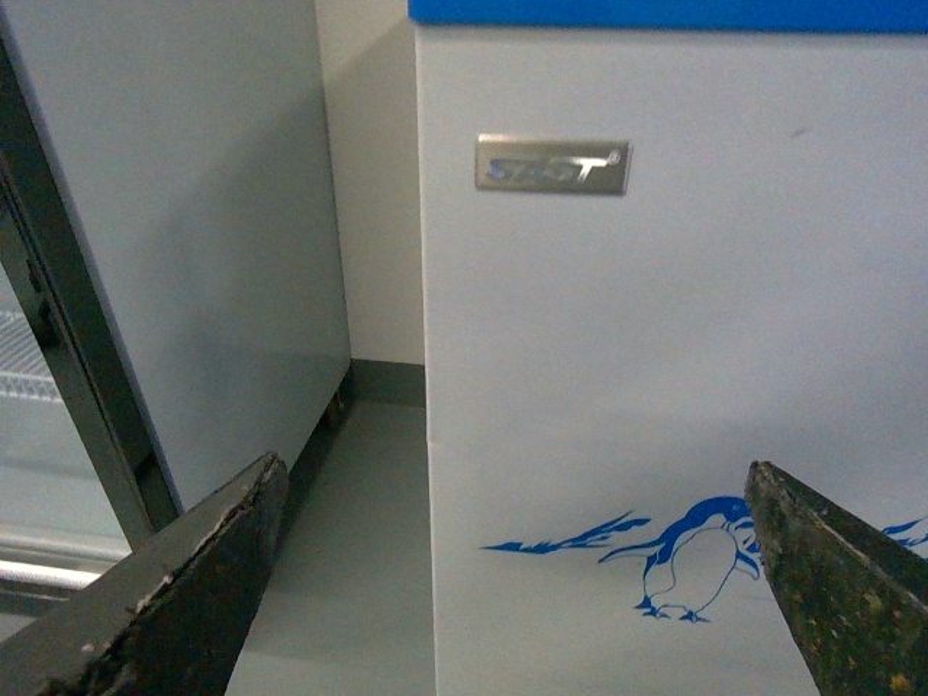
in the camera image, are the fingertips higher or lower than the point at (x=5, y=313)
lower

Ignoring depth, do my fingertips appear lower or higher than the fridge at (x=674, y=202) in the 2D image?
lower

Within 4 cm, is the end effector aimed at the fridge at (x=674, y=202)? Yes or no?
no

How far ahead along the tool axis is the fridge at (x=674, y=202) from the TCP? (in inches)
7.7

